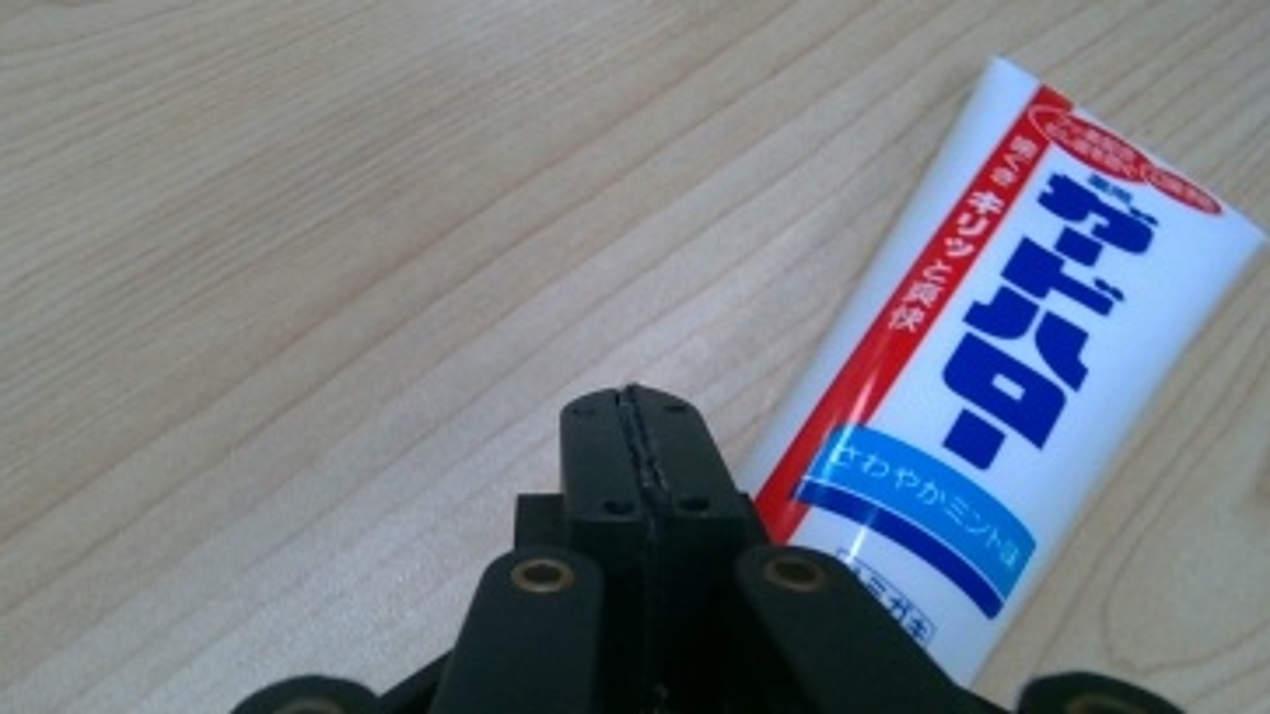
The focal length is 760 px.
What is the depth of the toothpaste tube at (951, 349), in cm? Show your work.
Real span ≈ 4.8 cm
Edges: (861, 290), (1109, 454)
Apparent span = √((1109 - 861)² + (454 - 290)²) = 297 px
Distance from the camera = focal length · real span / apparent span = 760 · 4.8 / 297 = 12.3 cm
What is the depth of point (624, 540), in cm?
7.7
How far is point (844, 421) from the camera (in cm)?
12.4
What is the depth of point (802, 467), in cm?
12.4
